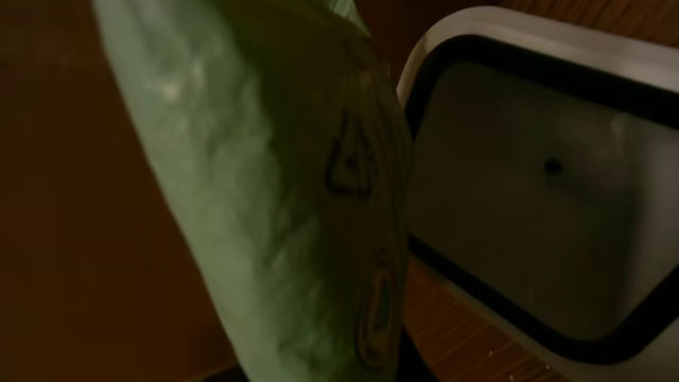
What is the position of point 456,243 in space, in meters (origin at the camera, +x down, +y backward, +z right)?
(0.017, -0.115, 0.039)

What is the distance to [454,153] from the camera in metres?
0.110

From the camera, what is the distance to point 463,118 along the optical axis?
0.348 feet

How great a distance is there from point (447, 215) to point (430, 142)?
0.082 feet

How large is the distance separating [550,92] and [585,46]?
0.013 metres

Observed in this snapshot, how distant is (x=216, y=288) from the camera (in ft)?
0.171

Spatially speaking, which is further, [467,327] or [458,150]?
[467,327]

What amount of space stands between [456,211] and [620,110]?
0.164ft

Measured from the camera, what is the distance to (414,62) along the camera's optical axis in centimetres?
10.8

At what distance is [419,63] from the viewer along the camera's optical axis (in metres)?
0.107

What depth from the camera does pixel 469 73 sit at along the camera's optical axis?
0.101m

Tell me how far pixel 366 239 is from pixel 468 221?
0.063 meters

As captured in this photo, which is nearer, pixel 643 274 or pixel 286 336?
pixel 286 336

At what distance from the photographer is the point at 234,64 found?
4.6 centimetres

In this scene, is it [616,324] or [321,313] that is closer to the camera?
[321,313]

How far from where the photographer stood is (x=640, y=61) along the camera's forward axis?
0.074 meters

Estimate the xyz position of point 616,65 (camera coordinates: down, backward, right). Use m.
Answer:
(-0.029, -0.077, 0.062)
